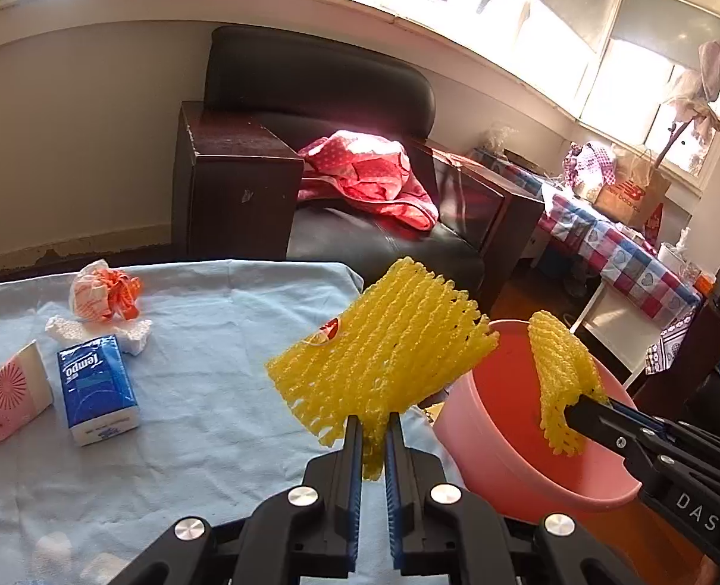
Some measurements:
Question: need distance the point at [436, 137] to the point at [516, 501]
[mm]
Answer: 1656

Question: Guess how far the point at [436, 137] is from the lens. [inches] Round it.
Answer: 63

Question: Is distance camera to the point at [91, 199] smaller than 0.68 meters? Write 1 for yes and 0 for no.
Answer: 0

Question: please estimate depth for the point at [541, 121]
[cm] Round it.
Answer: 177

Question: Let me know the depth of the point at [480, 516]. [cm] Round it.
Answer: 6

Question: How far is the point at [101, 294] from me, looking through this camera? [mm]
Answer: 243

